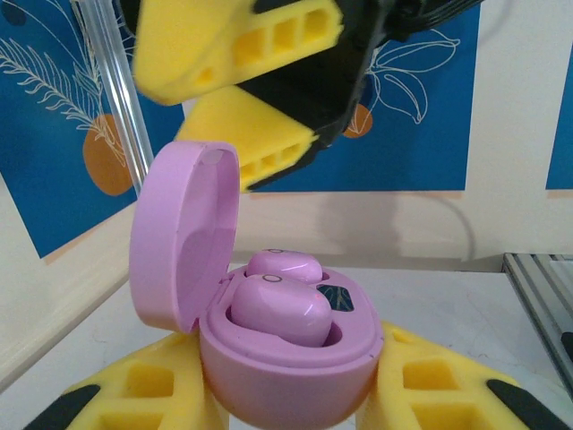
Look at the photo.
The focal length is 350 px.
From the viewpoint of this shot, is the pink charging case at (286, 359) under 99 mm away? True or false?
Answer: true
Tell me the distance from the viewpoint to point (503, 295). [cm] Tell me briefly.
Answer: Looking through the camera, point (503, 295) is about 54.4 cm away.
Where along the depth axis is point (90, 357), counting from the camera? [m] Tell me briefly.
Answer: The distance from the camera to point (90, 357) is 0.523 m.
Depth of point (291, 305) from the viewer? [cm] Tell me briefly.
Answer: Point (291, 305) sits 6.7 cm from the camera.
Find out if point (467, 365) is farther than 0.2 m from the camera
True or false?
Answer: false
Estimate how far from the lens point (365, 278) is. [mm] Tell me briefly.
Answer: The range from the camera to point (365, 278) is 629 mm.
